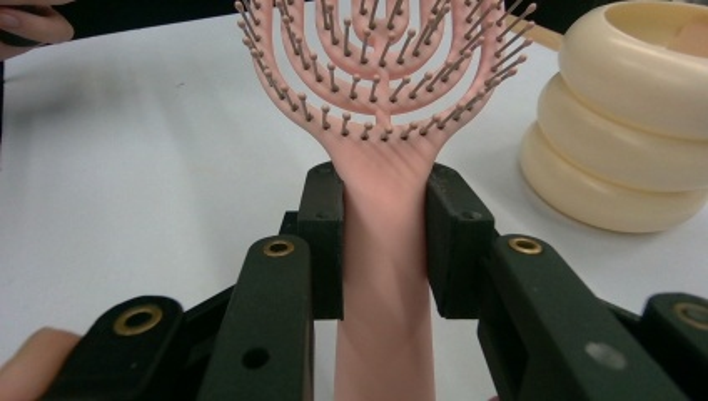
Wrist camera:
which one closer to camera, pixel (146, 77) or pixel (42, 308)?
Pixel (42, 308).
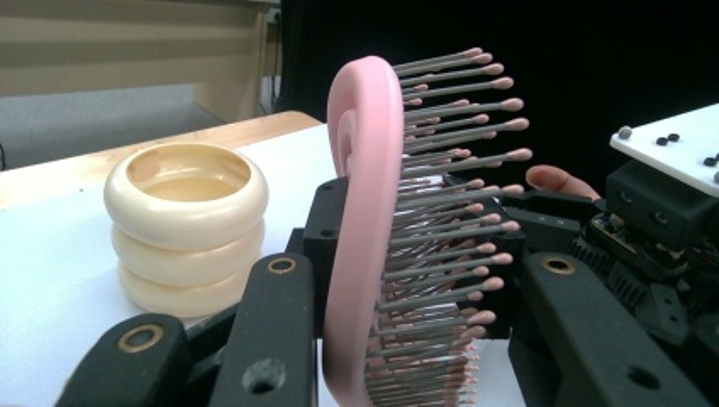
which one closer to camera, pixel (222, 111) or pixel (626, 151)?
Pixel (626, 151).
